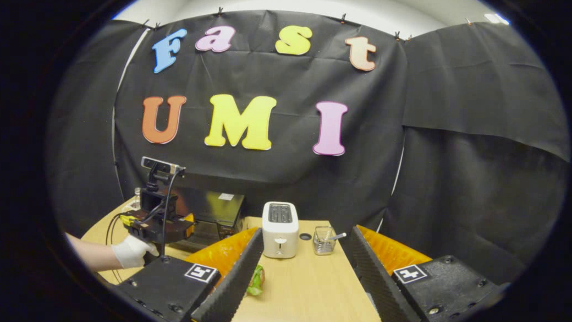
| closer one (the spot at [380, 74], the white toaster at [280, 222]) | The white toaster at [280, 222] |
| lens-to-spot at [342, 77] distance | 811 millimeters |
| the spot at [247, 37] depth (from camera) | 758 millimeters |
